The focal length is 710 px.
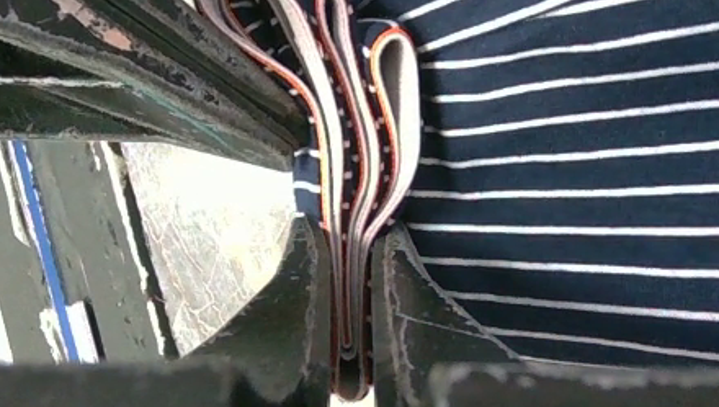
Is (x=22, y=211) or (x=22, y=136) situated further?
(x=22, y=211)

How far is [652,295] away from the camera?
0.115m

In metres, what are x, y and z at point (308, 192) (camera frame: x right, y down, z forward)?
(-0.010, -0.003, 0.143)

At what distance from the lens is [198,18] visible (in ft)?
0.407

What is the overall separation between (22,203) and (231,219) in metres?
0.125

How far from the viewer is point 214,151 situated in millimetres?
143

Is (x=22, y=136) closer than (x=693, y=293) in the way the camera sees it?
No

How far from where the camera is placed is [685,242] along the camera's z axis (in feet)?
0.361

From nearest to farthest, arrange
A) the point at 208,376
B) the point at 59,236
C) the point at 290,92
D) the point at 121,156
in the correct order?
1. the point at 208,376
2. the point at 290,92
3. the point at 121,156
4. the point at 59,236

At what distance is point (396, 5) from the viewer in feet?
0.441

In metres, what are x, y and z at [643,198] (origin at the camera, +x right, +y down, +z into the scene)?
(0.046, -0.001, 0.113)

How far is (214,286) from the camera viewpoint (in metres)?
0.209

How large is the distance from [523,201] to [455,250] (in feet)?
0.058

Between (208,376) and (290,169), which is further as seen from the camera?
(290,169)

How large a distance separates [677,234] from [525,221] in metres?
0.026

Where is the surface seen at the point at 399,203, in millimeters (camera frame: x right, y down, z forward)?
(8, 0, 134)

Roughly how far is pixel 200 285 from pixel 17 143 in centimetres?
11.7

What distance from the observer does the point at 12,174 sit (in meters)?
0.280

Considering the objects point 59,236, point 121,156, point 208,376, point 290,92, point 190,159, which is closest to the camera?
point 208,376

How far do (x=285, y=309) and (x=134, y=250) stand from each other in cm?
15.3

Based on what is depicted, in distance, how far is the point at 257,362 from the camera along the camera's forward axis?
0.257 ft

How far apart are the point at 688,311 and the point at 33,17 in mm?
111

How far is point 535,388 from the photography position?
3.4 cm
